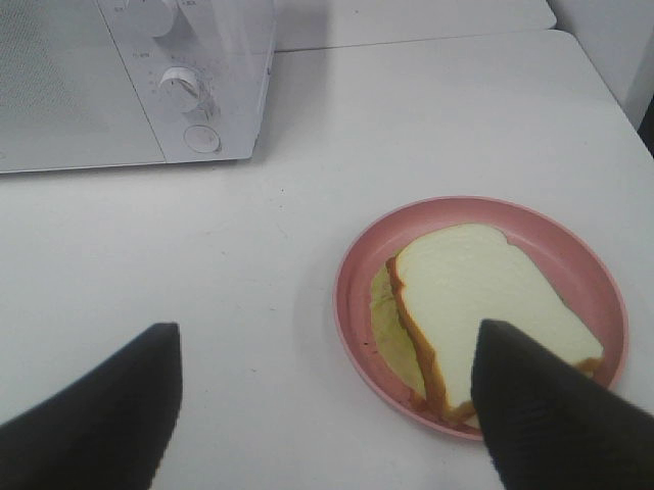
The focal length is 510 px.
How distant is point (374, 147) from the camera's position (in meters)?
0.557

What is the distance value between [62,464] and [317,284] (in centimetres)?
37.5

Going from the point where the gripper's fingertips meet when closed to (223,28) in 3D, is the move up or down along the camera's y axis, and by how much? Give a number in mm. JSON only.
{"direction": "up", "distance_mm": 201}

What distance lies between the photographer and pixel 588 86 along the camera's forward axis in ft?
1.958

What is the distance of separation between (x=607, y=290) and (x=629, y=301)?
0.036 meters

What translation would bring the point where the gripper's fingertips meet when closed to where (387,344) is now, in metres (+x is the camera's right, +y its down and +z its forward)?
(0.045, 0.056, 0.253)

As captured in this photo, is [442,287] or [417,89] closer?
[442,287]

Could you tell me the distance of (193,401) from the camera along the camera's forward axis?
38.1cm

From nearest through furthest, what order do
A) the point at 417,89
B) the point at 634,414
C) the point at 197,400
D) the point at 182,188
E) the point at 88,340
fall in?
the point at 634,414 < the point at 197,400 < the point at 88,340 < the point at 182,188 < the point at 417,89

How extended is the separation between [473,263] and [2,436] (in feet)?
1.120

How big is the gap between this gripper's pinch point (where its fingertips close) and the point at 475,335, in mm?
243

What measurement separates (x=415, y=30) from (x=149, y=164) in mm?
406

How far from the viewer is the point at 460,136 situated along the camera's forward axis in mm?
558

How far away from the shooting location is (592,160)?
0.514 m

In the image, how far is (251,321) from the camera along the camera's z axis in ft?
1.387

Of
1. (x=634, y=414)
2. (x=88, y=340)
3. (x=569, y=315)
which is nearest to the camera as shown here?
(x=634, y=414)

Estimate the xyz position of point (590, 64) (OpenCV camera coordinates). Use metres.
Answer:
(0.320, -0.195, 0.625)

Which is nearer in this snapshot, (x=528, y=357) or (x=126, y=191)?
(x=528, y=357)

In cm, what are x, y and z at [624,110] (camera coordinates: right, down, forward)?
(33.1, -12.7, 57.1)

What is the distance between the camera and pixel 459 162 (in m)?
0.529

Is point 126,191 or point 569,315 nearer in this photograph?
point 569,315

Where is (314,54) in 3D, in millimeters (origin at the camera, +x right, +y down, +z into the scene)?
(-17, -233, 698)

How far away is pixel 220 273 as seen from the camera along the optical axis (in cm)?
46.0

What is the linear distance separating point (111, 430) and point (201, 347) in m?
0.340

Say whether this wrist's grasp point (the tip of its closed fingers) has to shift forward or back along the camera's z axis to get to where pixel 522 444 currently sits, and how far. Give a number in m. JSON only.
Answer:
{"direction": "back", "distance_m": 0.024}

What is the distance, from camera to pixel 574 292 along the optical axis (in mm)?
404

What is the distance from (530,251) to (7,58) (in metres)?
0.486
